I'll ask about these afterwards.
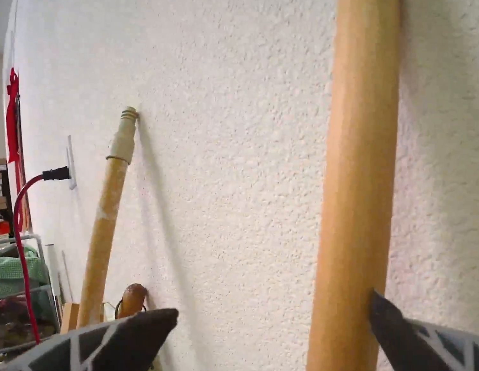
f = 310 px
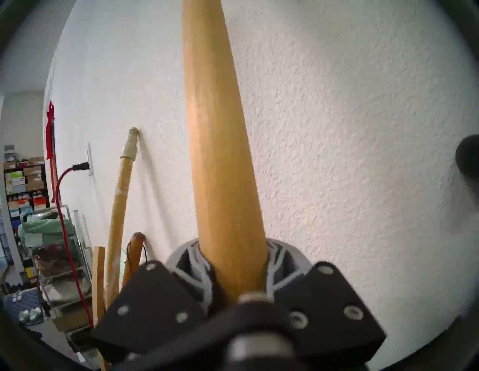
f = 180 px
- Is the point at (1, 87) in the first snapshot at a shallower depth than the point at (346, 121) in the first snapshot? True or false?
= False.
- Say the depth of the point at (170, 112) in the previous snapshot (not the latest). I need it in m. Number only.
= 0.349
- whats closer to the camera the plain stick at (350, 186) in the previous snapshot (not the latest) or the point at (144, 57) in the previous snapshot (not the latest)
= plain stick at (350, 186) in the previous snapshot (not the latest)
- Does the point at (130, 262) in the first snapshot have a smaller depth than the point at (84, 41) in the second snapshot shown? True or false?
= True.
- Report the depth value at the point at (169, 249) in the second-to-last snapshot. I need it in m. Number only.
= 0.373
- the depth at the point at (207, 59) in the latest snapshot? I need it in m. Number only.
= 0.098
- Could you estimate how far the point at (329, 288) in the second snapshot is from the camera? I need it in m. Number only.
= 0.062
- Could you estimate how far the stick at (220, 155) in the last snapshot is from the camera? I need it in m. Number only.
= 0.085
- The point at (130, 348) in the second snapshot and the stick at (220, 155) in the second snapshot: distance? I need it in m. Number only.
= 0.077
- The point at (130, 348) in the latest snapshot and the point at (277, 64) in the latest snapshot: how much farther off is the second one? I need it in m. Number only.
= 0.159
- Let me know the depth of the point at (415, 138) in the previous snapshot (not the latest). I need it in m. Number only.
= 0.156
